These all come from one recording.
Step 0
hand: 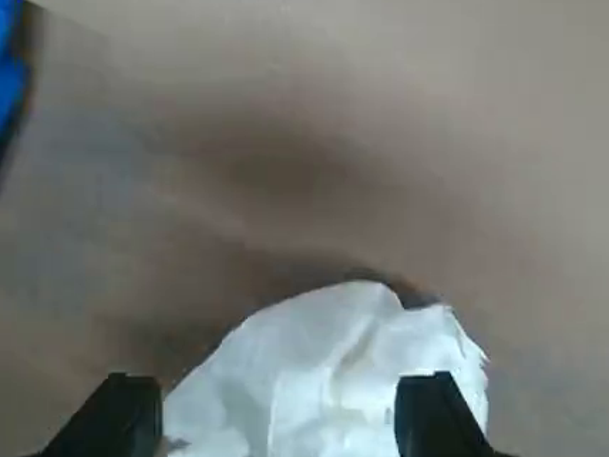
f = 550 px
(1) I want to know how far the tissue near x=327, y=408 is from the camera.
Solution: roughly 7.4 inches
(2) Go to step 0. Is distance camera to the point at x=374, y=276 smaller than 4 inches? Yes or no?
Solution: no
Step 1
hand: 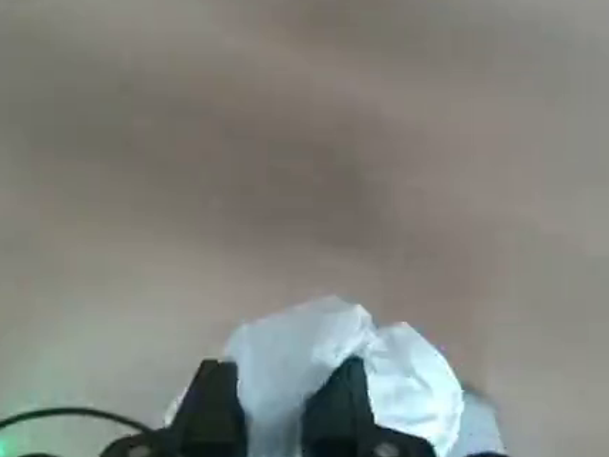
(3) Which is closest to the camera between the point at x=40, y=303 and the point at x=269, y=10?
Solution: the point at x=269, y=10
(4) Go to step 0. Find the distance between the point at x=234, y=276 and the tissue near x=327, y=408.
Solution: roughly 2.4 inches
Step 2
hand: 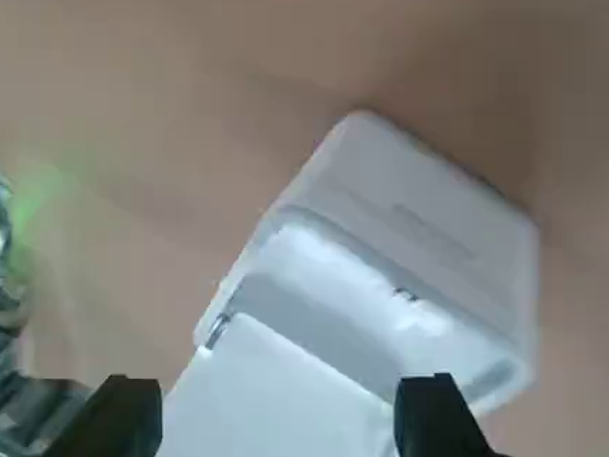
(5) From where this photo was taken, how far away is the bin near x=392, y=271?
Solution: roughly 10.0 inches
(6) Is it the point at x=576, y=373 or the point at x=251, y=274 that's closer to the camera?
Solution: the point at x=251, y=274
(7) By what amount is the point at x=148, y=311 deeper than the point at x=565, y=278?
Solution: roughly 7.8 inches
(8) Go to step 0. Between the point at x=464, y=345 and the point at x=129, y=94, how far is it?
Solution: roughly 6.1 inches
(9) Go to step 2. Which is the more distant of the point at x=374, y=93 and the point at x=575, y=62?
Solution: the point at x=374, y=93
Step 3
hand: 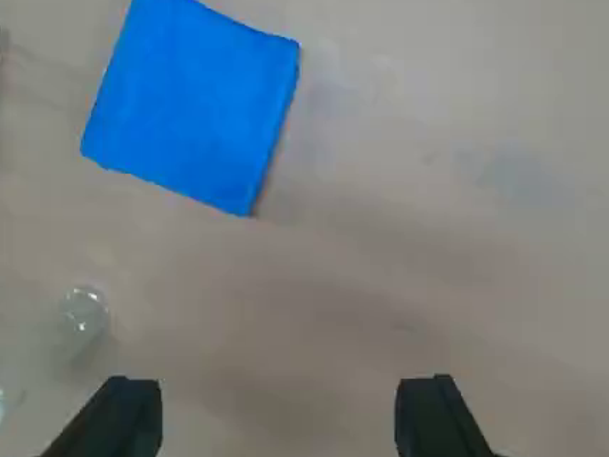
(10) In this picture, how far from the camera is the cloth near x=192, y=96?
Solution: roughly 21.4 inches
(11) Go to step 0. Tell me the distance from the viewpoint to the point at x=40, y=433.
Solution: roughly 9.2 inches
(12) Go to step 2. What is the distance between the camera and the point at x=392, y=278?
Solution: roughly 10.0 inches
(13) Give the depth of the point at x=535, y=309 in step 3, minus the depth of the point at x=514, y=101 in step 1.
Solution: 11.1 inches
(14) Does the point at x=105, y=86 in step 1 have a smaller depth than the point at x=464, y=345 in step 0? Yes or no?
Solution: no
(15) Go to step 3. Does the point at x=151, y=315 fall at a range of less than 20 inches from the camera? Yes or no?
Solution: no
